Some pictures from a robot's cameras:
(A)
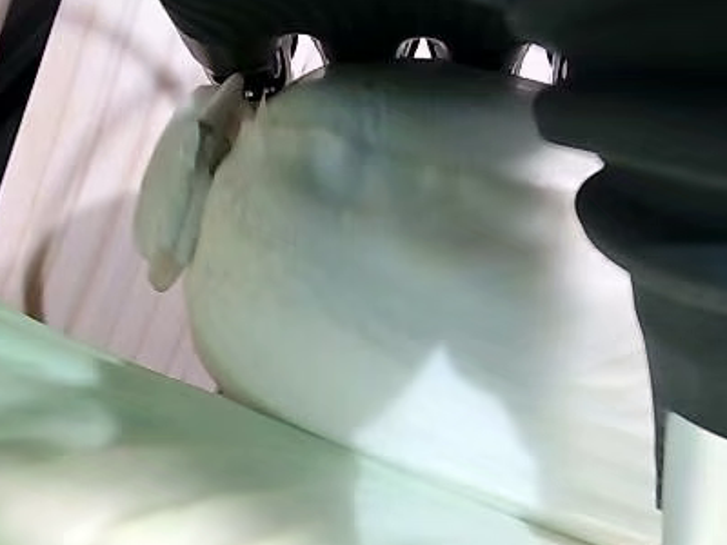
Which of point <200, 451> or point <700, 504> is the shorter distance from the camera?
point <700, 504>
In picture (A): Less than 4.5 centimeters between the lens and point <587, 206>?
nope
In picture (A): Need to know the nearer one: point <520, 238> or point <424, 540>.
point <520, 238>
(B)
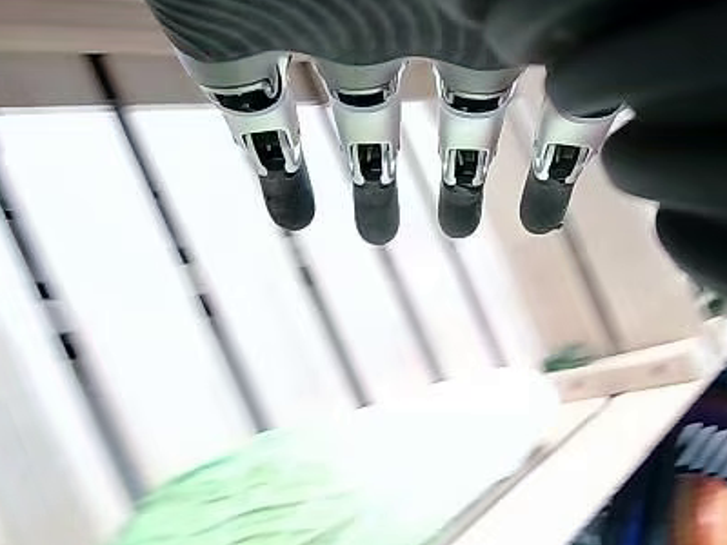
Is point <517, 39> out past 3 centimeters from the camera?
yep
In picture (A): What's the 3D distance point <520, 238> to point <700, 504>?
about 4.2 centimeters
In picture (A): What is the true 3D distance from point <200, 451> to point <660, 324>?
about 9.0 centimeters
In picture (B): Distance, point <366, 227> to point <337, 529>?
about 15.5 centimeters
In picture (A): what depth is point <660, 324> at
about 5.7 centimeters
